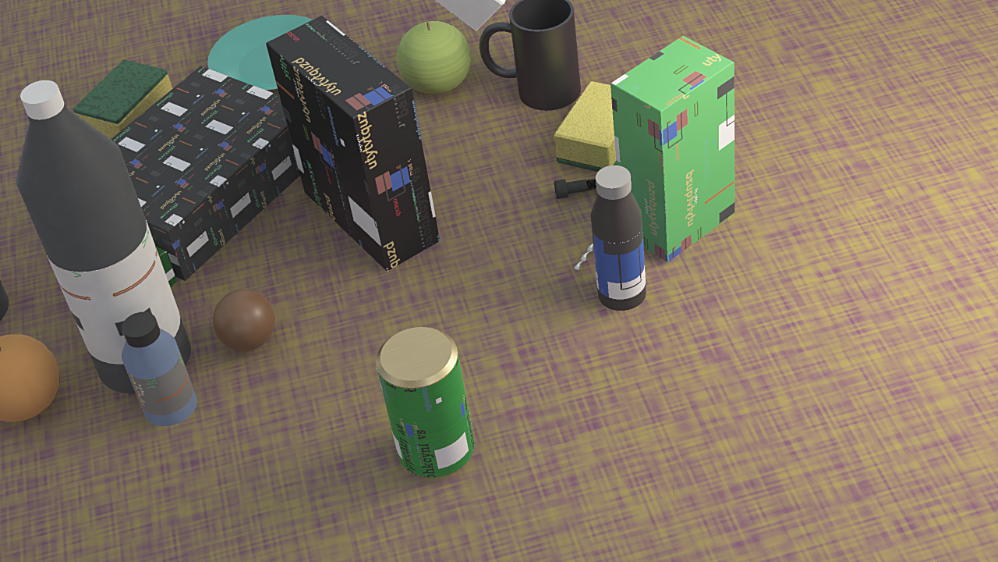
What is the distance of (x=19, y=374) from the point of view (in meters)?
1.368

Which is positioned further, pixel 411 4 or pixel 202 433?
pixel 411 4

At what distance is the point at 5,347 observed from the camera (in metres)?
1.380

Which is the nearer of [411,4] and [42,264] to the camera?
[42,264]

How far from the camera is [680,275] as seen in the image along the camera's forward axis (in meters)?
1.455

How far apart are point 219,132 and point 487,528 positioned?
0.537m

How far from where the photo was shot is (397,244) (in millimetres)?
1490

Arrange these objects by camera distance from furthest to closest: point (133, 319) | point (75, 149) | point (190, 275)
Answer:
point (190, 275) → point (133, 319) → point (75, 149)

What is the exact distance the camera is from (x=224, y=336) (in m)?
1.416

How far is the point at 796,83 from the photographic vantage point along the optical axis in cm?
163.7

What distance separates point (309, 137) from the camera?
1496 millimetres

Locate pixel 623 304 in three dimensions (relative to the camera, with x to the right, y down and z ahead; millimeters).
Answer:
(113, 21, 1425)

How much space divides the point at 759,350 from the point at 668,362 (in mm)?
81

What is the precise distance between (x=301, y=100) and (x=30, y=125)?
288 mm

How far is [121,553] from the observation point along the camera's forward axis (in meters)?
1.297

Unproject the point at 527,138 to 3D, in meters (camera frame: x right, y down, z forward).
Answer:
(0.029, -0.147, 1.621)

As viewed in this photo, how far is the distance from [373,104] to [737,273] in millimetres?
369
